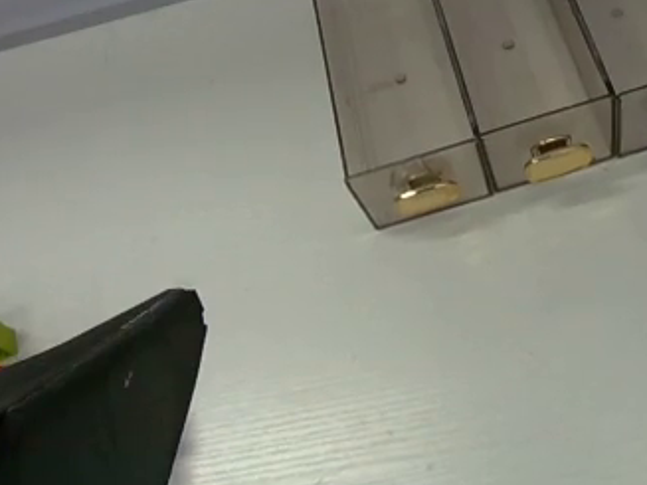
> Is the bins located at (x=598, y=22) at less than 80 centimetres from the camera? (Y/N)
Y.
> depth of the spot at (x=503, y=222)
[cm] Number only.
46.6
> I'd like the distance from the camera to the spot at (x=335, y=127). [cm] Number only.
50.8
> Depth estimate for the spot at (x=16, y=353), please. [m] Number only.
0.540
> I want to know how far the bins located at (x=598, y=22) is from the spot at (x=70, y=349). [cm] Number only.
47.8
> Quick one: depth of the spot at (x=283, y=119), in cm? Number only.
55.6
